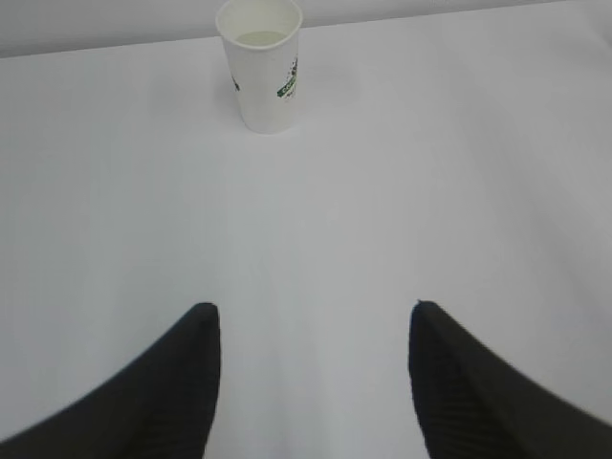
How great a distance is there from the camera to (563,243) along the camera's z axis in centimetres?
41.4

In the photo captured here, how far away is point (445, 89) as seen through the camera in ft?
1.799

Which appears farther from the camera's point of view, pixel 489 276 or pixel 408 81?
pixel 408 81

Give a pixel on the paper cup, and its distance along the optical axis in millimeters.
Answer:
[263,65], 425 millimeters

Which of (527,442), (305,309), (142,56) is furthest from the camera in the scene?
(142,56)

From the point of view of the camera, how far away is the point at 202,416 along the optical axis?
0.104m

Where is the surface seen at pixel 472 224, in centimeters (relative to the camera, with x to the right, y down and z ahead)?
(15.2, 0.9, 43.0)

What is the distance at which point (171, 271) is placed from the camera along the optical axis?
40.6 centimetres

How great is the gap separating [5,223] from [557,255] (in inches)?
19.55

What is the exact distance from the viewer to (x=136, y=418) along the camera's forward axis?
0.071m

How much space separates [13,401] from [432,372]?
0.351 meters

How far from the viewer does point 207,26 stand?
0.638 meters

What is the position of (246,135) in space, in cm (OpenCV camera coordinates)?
(-6.5, -8.5, 50.9)

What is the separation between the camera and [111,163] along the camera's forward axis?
48.6 centimetres

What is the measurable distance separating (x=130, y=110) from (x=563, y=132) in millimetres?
473

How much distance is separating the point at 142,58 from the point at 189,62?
0.062 meters

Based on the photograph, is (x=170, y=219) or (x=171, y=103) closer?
(x=170, y=219)

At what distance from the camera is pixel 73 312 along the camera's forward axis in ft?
1.256
